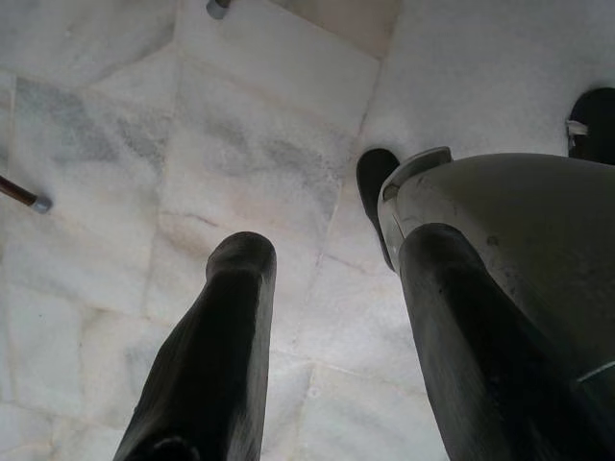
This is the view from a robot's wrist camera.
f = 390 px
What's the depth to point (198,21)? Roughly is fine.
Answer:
0.53 m
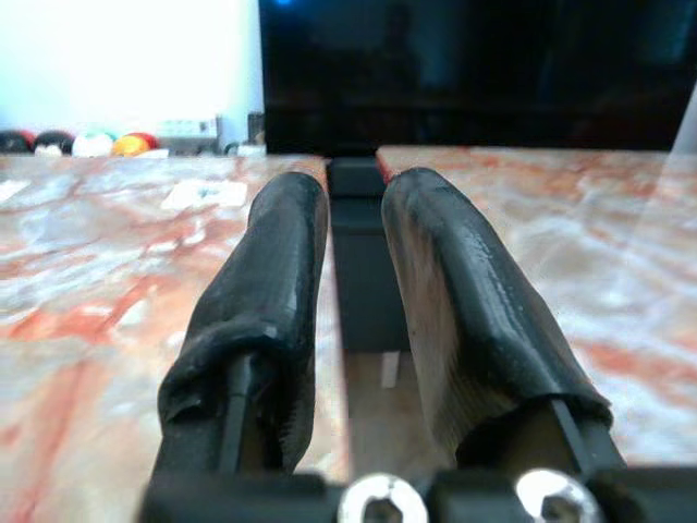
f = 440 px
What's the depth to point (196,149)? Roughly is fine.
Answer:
1.03 m
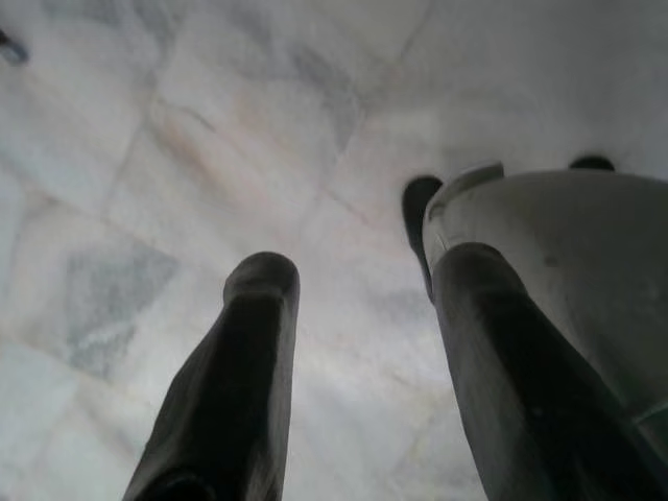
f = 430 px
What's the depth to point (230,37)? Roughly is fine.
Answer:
0.54 m
